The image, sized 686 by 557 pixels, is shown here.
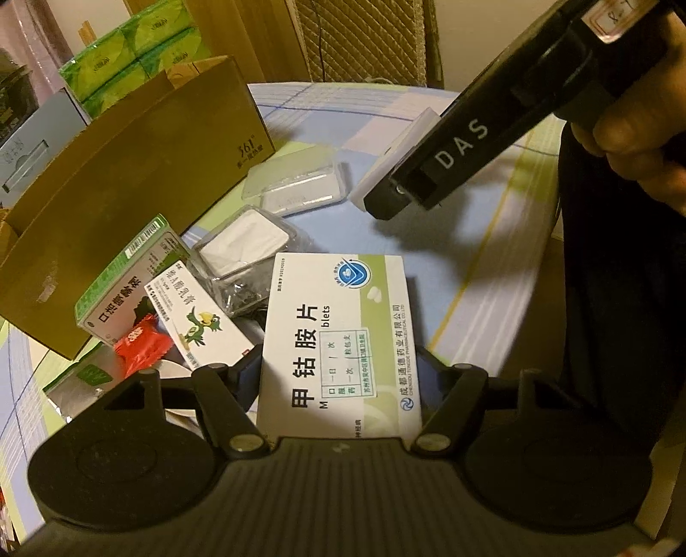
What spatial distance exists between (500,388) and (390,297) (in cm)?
7.2

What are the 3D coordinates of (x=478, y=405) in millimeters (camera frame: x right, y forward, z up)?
(37, 74, -35)

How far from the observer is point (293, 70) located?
93.7 cm

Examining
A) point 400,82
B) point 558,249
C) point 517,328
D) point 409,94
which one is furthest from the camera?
point 400,82

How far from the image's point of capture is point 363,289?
151 mm

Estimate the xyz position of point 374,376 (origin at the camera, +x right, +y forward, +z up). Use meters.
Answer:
(0.014, 0.127, -0.043)

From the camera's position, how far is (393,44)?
0.674 metres

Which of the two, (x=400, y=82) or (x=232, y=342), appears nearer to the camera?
(x=232, y=342)

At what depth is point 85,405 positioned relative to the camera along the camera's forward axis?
150mm

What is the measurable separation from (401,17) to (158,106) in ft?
2.288

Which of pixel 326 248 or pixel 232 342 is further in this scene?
pixel 326 248

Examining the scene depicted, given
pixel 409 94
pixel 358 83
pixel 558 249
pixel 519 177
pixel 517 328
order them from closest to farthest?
pixel 517 328
pixel 558 249
pixel 519 177
pixel 409 94
pixel 358 83

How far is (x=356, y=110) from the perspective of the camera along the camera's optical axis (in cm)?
36.0

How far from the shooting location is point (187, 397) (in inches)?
3.42

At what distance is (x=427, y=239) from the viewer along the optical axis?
21.8 cm

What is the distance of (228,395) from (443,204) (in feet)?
0.682

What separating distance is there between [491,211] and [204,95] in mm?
268

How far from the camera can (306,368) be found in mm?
128

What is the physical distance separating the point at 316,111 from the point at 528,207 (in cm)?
29.9

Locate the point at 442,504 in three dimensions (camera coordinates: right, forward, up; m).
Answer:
(0.017, 0.042, -0.040)

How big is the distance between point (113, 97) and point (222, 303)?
1.657ft

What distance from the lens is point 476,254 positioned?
0.660 feet

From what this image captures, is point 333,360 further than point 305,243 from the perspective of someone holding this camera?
No
